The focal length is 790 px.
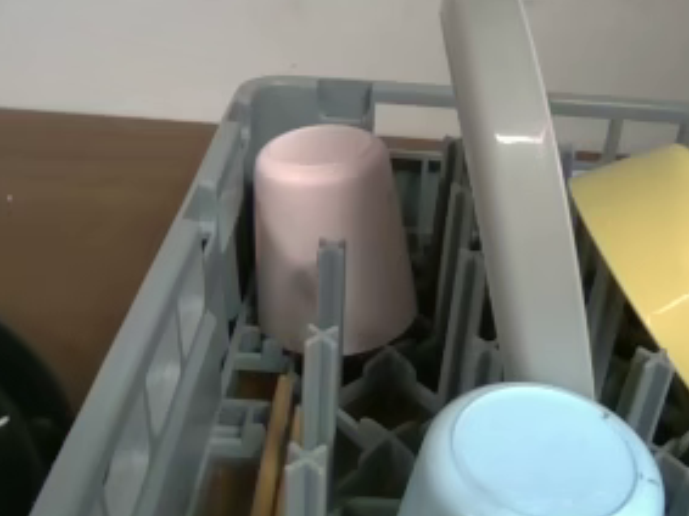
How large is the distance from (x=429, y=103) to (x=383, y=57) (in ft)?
0.578

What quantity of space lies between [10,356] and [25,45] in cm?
34.7

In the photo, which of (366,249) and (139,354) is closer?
(139,354)

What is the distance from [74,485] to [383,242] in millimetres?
183

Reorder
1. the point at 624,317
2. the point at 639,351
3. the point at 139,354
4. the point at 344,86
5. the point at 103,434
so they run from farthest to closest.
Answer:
the point at 344,86, the point at 624,317, the point at 639,351, the point at 139,354, the point at 103,434

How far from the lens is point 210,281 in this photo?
1.039 ft

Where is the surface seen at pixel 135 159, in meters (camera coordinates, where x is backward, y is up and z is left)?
(-0.566, 0.071, 0.149)

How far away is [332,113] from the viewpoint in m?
0.435

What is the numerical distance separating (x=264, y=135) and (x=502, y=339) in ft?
0.805

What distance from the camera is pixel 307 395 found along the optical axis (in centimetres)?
26.1

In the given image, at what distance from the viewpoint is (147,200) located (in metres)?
0.518

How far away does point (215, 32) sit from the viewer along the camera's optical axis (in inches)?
23.22

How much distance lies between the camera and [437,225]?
441 mm

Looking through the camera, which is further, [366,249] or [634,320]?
[366,249]

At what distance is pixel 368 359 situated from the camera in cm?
35.8

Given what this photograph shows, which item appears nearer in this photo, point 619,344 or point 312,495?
point 312,495

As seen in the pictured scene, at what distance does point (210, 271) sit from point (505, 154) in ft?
0.499

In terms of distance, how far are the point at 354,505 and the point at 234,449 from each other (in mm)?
56

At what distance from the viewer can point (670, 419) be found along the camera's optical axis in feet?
1.085

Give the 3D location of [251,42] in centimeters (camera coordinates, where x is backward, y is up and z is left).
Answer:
(-59.1, 16.2, 6.9)

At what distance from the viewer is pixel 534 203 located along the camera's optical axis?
202 millimetres

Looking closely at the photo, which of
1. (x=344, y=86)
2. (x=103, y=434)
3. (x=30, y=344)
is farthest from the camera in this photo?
(x=344, y=86)

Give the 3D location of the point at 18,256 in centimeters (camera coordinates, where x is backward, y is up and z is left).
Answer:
(-45.5, 0.1, 18.5)
